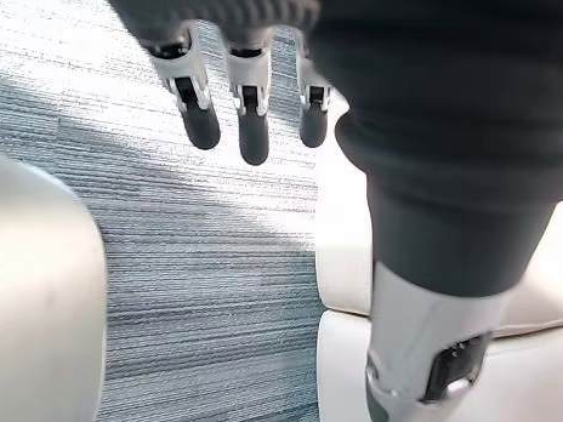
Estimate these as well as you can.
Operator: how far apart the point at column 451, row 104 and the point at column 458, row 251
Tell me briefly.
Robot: Around 2.8 centimeters, point to point.
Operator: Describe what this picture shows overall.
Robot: A robotic hand with dark fingertips reaches in from the top of the view, over a grey streaked floor covering. Smooth white surfaces that look like padded furniture are on the left and right. Bright light falls across part of the scene.
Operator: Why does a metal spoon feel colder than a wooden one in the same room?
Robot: Metal conducts heat away from your hand faster than wood does.
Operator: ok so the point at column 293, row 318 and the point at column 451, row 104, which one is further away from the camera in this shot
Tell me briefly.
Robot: The point at column 293, row 318, by depth.
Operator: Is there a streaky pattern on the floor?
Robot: Yes, the floor has a streaky pattern.
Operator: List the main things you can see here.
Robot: robotic fingers, grey streaked floor, white padded-looking furniture
